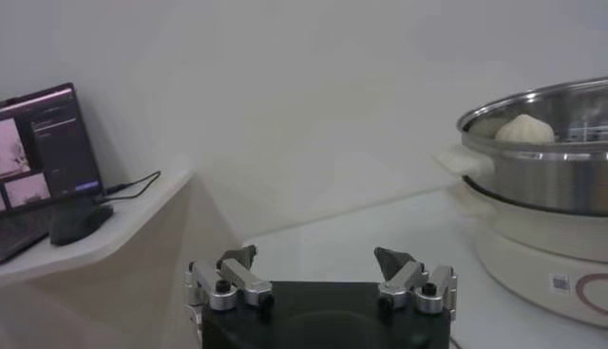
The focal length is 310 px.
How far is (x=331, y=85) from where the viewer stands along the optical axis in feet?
2.20

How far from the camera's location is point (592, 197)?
0.29 m

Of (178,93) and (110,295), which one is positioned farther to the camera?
(110,295)

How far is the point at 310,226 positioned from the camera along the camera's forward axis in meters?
0.74

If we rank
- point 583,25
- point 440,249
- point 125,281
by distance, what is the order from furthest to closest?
point 125,281 > point 583,25 > point 440,249

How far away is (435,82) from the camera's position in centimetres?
67.1

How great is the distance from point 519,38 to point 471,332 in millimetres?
598

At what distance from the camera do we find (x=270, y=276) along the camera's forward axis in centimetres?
60.3

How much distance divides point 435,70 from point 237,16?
42.8 centimetres

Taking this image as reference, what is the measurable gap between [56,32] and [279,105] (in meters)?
0.48

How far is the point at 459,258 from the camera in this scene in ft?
1.65

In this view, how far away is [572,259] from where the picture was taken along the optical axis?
32.9cm

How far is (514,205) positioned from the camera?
1.148ft

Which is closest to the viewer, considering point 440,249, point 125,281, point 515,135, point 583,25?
point 515,135

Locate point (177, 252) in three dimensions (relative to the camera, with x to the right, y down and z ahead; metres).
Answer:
(-0.327, 0.196, 0.793)

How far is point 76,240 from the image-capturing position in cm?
46.0

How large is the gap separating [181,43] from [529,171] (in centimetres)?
64.5

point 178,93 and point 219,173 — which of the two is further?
point 219,173

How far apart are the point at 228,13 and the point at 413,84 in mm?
412

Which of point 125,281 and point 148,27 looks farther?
point 125,281

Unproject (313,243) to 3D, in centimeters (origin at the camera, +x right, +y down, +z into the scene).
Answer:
(1.6, 14.4, 66.9)

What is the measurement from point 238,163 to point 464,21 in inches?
22.26

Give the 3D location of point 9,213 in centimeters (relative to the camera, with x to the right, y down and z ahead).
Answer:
(-65.7, 8.5, 68.8)
